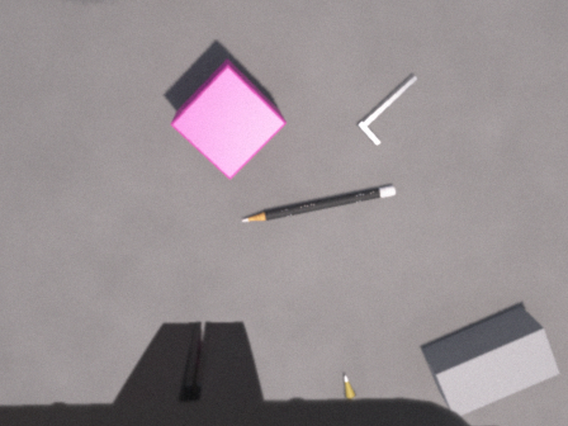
How far does the block located at (491, 360) lie from the point of view of this shot? -> 494 mm
Not the pixel distance, the real one: how far is the block located at (491, 360) from the cube located at (228, 119)? -> 288 mm
Less than 1000 mm between the lens and point (487, 260)? -> yes
Q: distance between the hex key located at (382, 108) and the pen located at (323, 204)? -> 86 mm
For this image, determine the depth of the cube located at (228, 119). -> 395 mm
If I'm looking through this camera, how far away is the pen located at (323, 204)? -> 471 mm
At what distance from the camera does the hex key located at (382, 108) appear? -> 453 mm
